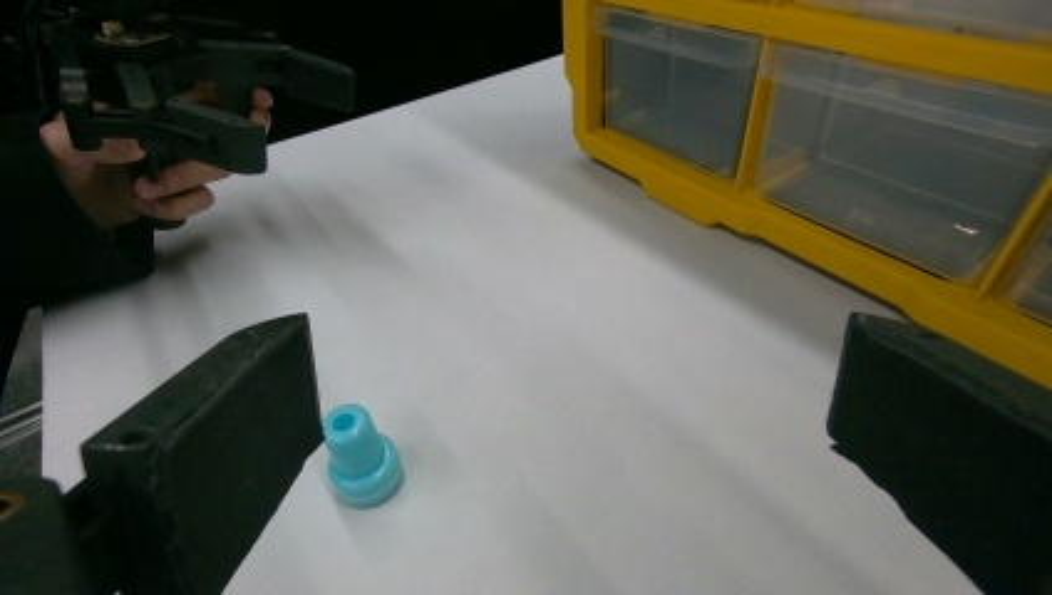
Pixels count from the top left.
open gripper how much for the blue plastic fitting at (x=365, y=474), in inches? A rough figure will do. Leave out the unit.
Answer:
1
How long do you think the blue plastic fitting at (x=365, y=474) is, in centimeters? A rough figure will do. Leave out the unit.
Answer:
4
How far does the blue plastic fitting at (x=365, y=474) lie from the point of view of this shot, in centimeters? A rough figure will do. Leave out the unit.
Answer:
19
